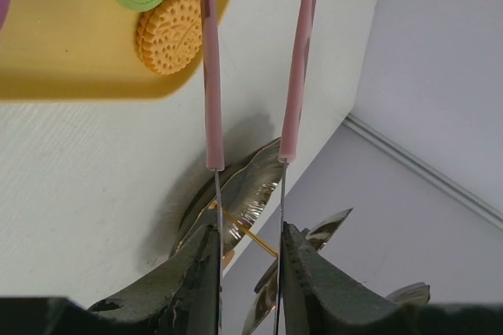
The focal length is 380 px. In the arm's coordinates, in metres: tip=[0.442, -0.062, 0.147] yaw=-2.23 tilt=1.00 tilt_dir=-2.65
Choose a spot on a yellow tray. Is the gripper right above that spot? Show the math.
Yellow tray: at (63, 58)
Where the gripper would land: (53, 91)
Gap right in the picture ~ 0.015 m
Gap up in the picture ~ 0.002 m
Picture right, in the arm's axes = (cos(yaw), sin(yaw)) = (cos(-2.23), sin(-2.23)) = (-0.612, -0.790)
Picture up, in the arm's axes = (-sin(yaw), cos(yaw)) = (0.790, -0.612)
Move = gap right * picture right + gap up * picture up = 0.015 * (-0.612, -0.790) + 0.002 * (0.790, -0.612) = (-0.008, -0.013) m
New position = tip + move = (0.442, -0.062) + (-0.008, -0.013) = (0.434, -0.075) m
Length of the move = sqrt((-0.008)**2 + (-0.013)**2) = 0.015 m
Lined up (within 0.02 m)? 0.015 < 0.02, so yes
